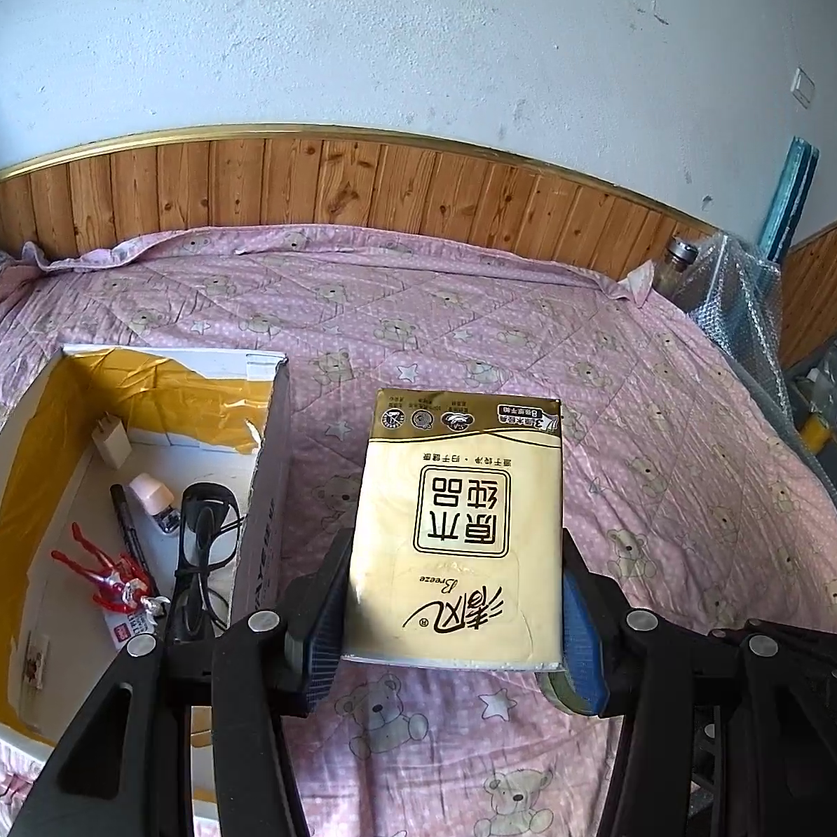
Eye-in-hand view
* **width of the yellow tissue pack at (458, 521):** 50 mm
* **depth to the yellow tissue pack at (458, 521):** 102 mm
